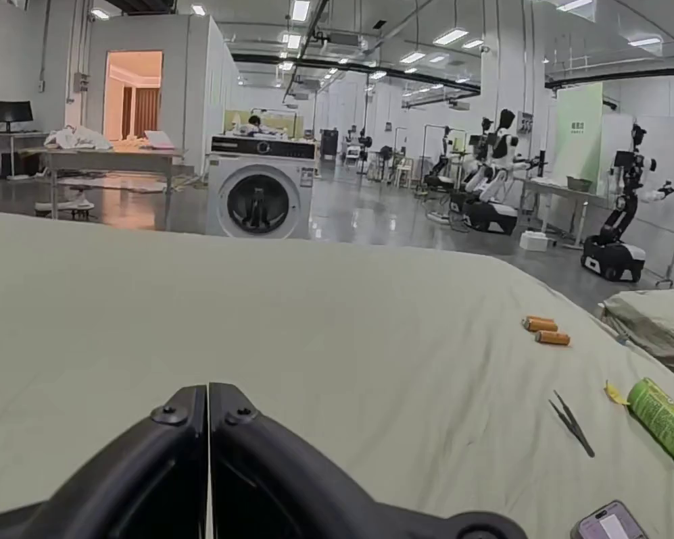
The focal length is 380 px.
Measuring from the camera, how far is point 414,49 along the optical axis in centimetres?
784.5

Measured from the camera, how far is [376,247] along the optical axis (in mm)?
1145

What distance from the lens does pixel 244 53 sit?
7.35m

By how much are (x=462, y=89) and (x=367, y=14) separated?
2.94 m

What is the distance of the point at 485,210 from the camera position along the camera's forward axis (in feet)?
15.43

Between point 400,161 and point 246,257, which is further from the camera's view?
point 400,161

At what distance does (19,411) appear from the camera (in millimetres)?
288

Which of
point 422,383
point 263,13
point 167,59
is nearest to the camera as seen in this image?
point 422,383

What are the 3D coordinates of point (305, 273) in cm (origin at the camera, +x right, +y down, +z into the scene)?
(-6.8, 0.8, 85.0)

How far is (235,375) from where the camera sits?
0.46 meters

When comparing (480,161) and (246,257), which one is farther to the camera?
(480,161)

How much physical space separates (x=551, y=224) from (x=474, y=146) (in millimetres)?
1722

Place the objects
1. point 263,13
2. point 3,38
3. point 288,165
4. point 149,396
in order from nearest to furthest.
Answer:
point 149,396, point 288,165, point 3,38, point 263,13

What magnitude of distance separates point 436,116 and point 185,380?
864.1cm

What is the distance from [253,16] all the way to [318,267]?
8.96 metres

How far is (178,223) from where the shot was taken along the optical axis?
3.30 metres

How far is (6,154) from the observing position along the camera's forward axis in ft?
13.52

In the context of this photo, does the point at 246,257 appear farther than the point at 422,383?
Yes

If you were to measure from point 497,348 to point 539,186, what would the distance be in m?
4.85

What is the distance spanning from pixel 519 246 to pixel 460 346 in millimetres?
4274

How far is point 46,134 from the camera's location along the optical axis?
4903 millimetres

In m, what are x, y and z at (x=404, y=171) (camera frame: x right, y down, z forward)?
(1.490, -2.011, 8.004)

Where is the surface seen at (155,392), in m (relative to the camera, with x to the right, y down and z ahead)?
(-0.197, 0.146, 0.392)
